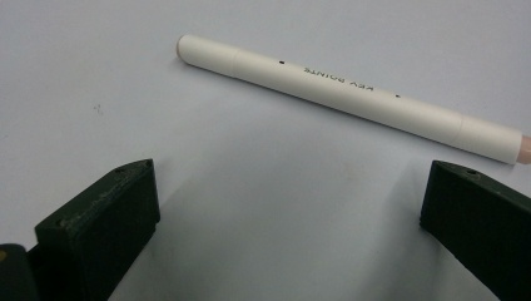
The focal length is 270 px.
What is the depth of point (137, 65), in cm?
13.0
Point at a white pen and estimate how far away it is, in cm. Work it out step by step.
Pixel: (351, 99)
Edges: (350, 112), (359, 84)
Size in the image = sqrt((359 - 350)^2 + (112 - 84)^2) = 29 px
True size: about 1.2 cm
Depth = focal length * true size / size in the image = 270 * 1.2 / 29 = 11.2 cm
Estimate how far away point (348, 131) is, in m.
0.115
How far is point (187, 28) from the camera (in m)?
0.142
